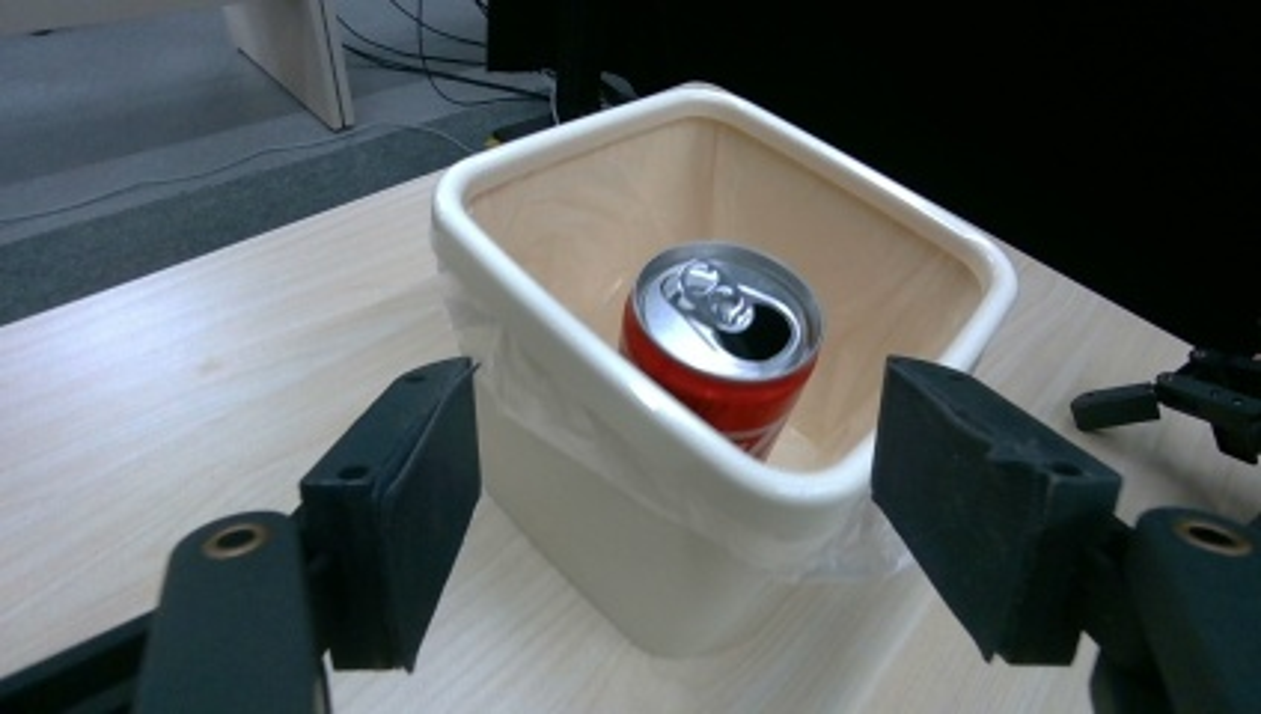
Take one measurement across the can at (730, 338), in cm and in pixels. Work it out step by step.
Actual size ≈ 5.3 cm
Edge pixels: (636, 286), (805, 380)
Apparent size = √((805 − 636)² + (380 − 286)²) = 193 px
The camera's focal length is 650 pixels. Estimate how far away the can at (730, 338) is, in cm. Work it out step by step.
Depth = focal length × actual size / apparent size = 650 × 5.3 / 193 = 17.8 cm
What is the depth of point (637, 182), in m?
0.280
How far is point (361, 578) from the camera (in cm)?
6.8
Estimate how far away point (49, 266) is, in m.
1.172
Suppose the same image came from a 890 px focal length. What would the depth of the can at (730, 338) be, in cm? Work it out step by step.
Depth = focal length × actual size / apparent size = 890 × 5.3 / 193 = 24.4 cm
